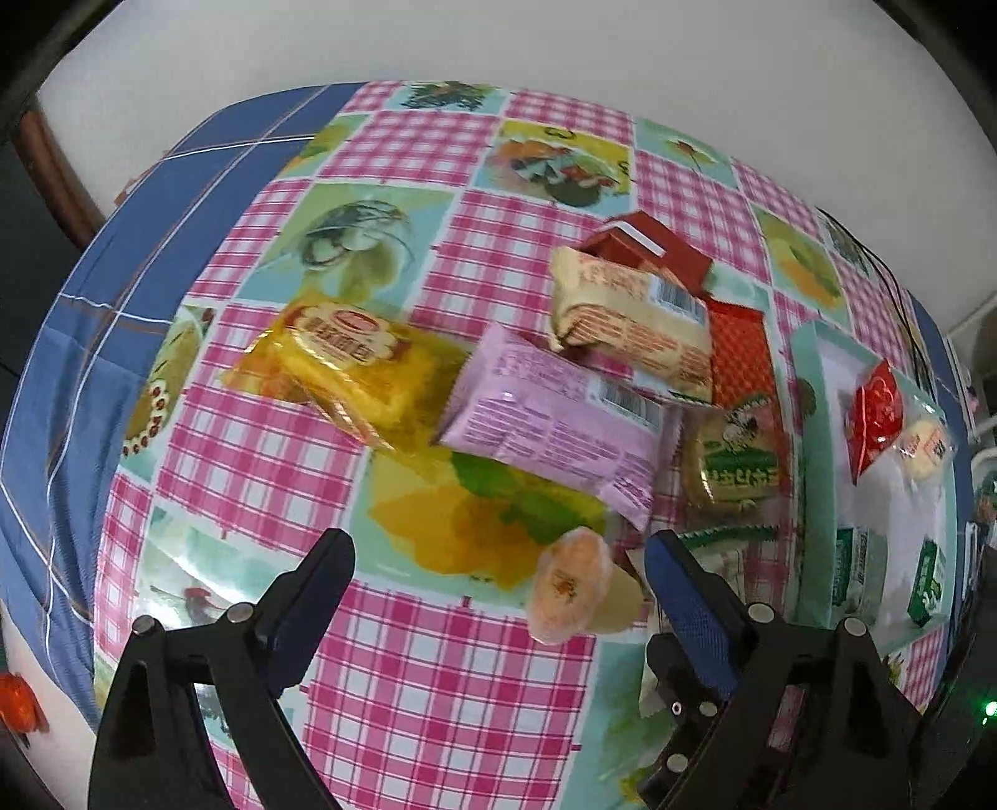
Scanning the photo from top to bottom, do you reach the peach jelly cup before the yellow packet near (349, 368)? No.
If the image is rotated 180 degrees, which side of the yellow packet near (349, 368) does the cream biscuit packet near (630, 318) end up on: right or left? Left.
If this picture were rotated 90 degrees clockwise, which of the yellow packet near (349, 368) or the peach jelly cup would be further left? The peach jelly cup.
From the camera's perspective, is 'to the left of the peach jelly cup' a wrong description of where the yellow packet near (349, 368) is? No.
